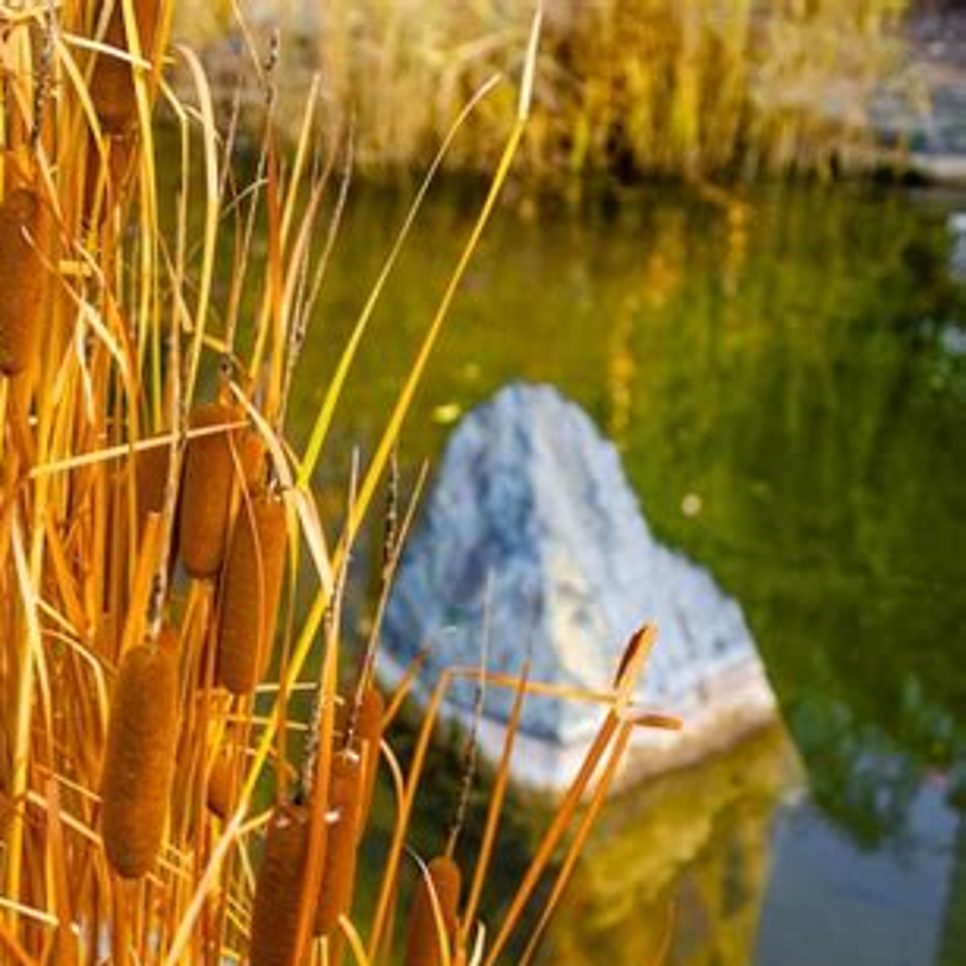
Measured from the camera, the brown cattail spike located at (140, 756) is 2.08 m away.
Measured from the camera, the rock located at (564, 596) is 4.46 m away.
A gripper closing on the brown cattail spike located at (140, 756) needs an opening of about 0.04 m.
